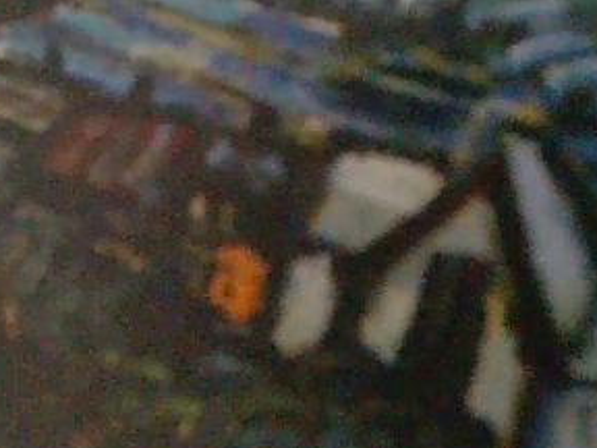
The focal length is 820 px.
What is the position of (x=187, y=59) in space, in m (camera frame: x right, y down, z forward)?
(-0.008, -0.013, 0.061)

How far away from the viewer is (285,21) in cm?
6.1

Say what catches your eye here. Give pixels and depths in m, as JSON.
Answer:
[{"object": "box lid", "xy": [370, 65], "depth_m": 0.060}]

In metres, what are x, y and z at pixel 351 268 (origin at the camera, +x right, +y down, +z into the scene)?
(0.004, 0.003, 0.059)

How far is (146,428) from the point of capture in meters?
0.06

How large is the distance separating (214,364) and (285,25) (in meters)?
0.03

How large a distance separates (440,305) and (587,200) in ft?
0.04

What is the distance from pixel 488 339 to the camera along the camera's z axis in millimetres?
58

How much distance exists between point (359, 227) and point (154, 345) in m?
0.02

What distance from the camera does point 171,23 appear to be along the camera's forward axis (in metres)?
0.06

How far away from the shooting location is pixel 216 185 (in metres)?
0.06

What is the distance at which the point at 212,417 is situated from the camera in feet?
0.19

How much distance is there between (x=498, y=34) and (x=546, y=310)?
0.76 inches

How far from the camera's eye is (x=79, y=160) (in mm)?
61

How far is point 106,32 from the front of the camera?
0.201ft
